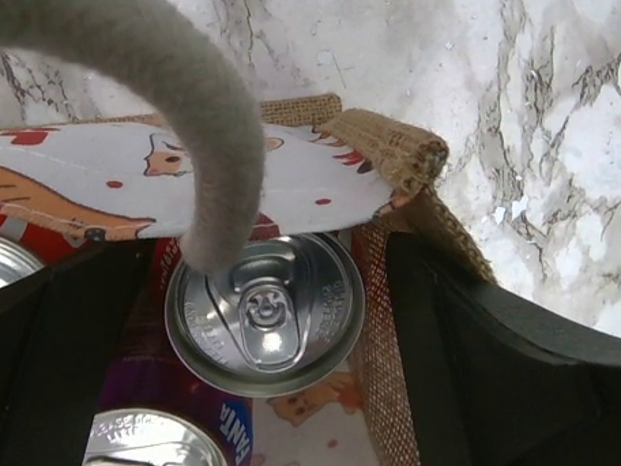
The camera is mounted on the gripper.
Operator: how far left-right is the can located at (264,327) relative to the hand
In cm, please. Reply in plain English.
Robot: 0.2 centimetres right, roughly.
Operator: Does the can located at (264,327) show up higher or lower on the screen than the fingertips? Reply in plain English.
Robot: The can located at (264,327) is lower in the photo.
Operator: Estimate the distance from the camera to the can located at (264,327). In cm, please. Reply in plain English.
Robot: The camera is 14.3 centimetres from the can located at (264,327).
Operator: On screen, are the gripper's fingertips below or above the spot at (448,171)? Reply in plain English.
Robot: The gripper's fingertips appear below the spot at (448,171) in the photo.
